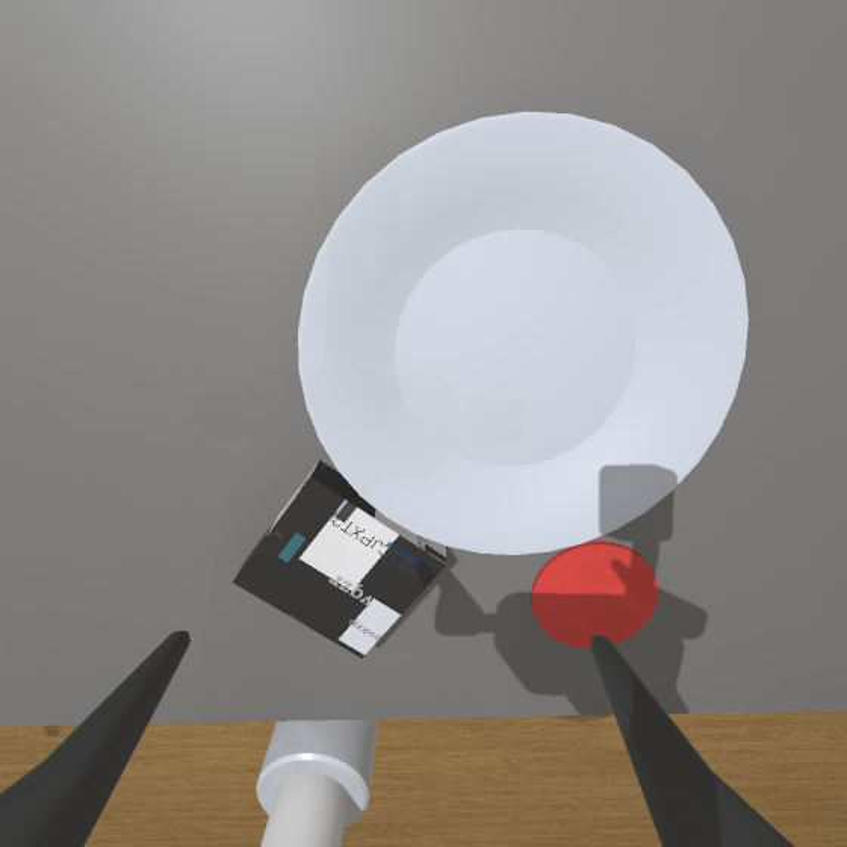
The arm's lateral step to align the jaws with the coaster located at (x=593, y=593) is 126 millimetres right.
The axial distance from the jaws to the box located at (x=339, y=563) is 170 millimetres.
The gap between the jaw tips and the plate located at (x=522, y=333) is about 209 millimetres.
